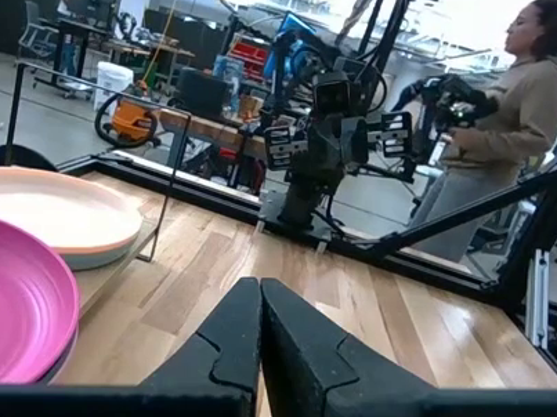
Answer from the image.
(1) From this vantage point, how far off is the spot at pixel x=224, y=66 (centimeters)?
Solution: 229.9 centimeters
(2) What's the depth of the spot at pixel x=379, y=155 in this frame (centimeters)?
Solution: 65.1 centimeters
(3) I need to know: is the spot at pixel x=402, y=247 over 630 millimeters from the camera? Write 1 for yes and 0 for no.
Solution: 1
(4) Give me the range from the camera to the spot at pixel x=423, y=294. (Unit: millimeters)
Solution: 733 millimeters
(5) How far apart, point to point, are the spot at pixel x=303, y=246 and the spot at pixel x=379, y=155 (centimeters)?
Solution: 20.4 centimeters
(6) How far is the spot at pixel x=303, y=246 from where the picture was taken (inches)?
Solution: 30.1 inches
